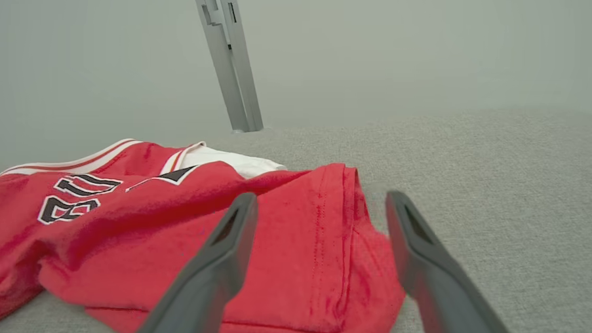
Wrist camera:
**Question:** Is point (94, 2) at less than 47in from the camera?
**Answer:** yes

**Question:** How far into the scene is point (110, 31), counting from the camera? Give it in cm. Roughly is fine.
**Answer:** 67cm

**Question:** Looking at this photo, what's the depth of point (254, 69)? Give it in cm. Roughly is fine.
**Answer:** 69cm

